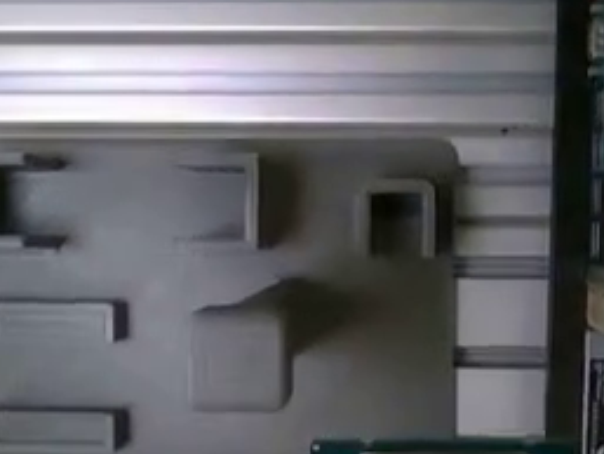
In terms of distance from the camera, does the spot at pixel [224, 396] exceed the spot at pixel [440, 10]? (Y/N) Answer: N
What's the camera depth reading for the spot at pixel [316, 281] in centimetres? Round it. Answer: 40
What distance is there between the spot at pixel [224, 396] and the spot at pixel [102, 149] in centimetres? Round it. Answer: 18
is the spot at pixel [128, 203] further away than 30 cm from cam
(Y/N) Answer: Y
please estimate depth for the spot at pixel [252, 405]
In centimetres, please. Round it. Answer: 26
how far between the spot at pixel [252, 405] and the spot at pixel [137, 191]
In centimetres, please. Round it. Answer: 17
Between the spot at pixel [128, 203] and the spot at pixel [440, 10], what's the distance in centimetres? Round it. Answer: 16
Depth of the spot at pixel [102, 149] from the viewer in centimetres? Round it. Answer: 41
